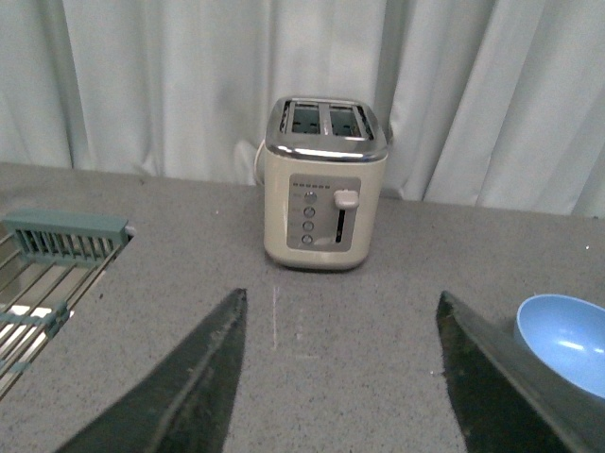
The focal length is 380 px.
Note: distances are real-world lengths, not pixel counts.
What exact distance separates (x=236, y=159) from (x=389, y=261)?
1.192 feet

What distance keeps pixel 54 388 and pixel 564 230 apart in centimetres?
79.7

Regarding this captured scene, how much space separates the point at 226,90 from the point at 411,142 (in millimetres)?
337

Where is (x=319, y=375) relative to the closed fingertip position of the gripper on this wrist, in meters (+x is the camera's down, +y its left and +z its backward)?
(0.132, -0.008, -0.293)

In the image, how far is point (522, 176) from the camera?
2.244ft

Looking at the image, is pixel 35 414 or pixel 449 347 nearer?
pixel 449 347

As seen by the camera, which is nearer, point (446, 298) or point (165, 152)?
point (446, 298)

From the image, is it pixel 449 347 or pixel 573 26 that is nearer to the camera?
pixel 449 347

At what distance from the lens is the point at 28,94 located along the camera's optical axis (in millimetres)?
691

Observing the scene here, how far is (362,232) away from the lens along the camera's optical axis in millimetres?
495

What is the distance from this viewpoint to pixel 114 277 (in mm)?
503

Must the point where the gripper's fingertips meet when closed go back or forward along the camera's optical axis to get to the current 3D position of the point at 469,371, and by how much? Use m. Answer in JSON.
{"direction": "back", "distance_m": 0.020}

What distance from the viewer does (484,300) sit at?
508 millimetres

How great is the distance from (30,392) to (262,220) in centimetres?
38.3

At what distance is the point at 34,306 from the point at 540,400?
24.15 inches

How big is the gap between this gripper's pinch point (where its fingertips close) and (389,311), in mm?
399

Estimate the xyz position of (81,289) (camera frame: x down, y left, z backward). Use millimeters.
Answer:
(87, 335, -570)

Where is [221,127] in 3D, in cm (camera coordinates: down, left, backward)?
(-19.2, 14.8, -69.5)

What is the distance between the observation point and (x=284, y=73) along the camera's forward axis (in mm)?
629

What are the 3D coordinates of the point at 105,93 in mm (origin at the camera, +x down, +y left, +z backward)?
(-250, 356, -677)

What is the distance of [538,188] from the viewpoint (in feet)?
2.27

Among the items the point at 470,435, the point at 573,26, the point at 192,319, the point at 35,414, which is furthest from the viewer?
the point at 573,26

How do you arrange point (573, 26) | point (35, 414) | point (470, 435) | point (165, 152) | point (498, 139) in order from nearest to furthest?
point (470, 435)
point (35, 414)
point (573, 26)
point (498, 139)
point (165, 152)

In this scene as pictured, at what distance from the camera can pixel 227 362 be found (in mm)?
84

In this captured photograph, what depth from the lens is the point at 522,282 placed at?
0.55 meters

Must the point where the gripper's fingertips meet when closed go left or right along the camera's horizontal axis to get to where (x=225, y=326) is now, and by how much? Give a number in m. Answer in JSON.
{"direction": "left", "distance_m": 0.027}

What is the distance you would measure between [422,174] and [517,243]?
205 millimetres
